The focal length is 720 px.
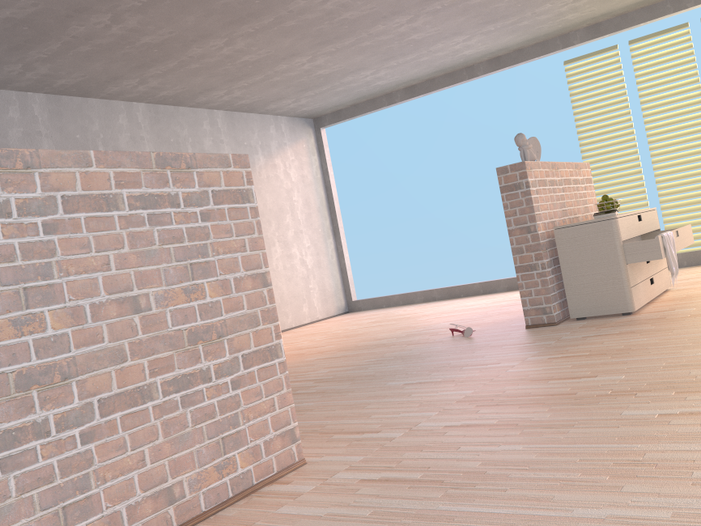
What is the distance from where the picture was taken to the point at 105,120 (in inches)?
253

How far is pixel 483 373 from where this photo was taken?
134 inches

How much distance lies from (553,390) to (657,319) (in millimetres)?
1556

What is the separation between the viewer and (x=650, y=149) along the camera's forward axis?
6801mm

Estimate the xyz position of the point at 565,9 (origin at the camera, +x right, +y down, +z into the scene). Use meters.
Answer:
(1.89, -2.24, 6.26)

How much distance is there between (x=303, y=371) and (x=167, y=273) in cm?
261

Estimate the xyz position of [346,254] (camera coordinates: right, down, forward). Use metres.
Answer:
(-0.05, -0.11, 8.98)

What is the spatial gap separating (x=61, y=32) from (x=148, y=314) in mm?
3476

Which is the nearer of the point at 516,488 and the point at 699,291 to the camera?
the point at 516,488

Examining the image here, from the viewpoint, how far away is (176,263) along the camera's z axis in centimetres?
209

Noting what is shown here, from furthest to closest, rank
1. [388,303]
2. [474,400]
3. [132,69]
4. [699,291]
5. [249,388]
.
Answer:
1. [388,303]
2. [132,69]
3. [699,291]
4. [474,400]
5. [249,388]

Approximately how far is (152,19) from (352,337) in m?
2.93

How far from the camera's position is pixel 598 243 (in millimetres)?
4417

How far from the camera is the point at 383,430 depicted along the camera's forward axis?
2.68 metres

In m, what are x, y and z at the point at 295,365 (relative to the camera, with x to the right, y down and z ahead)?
(-0.38, 0.70, 4.96)

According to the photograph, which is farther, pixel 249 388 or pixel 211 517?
pixel 249 388

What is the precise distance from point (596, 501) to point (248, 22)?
4387 mm

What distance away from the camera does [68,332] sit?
1.78 meters

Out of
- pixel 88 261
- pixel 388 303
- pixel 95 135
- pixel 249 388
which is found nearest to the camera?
pixel 88 261

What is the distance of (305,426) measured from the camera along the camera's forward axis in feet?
9.78

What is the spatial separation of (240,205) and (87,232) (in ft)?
1.92

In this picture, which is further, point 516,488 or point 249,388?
point 249,388

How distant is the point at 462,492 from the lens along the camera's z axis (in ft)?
6.12
